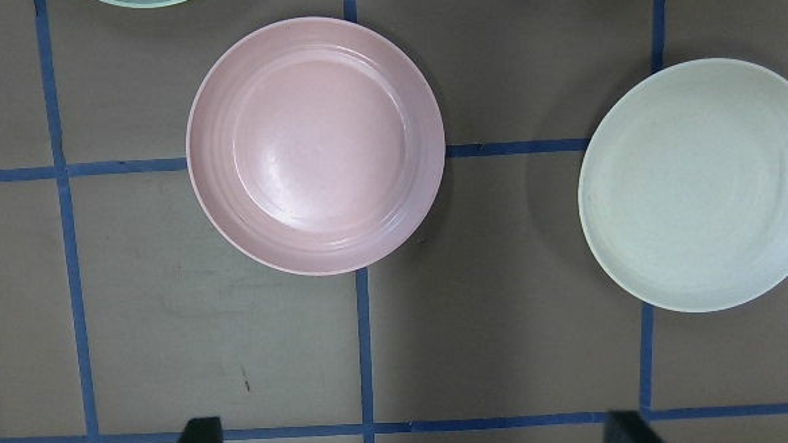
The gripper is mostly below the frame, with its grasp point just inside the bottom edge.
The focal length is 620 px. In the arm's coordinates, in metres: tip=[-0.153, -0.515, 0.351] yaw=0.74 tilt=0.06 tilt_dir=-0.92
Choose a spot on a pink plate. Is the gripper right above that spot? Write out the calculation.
Pink plate: at (317, 131)
Going straight down, the gripper lands at: (378, 203)
Gap right in the picture ≈ -0.049 m
Gap up in the picture ≈ 0.060 m
Picture right, in the arm's axes = (cos(yaw), sin(yaw)) = (cos(0.74), sin(0.74)) = (0.738, 0.674)
Picture up, in the arm's axes = (-sin(yaw), cos(yaw)) = (-0.674, 0.738)
Move = gap right × picture right + gap up × picture up = -0.049 × (0.738, 0.674) + 0.060 × (-0.674, 0.738) = (-0.077, 0.011) m
New position = tip + move = (-0.153, -0.515) + (-0.077, 0.011) = (-0.230, -0.504) m
Length of the move = √((-0.077)² + 0.011²) = 0.078 m
Lined up (within 0.02 m)? 0.078 ≥ 0.02, so no
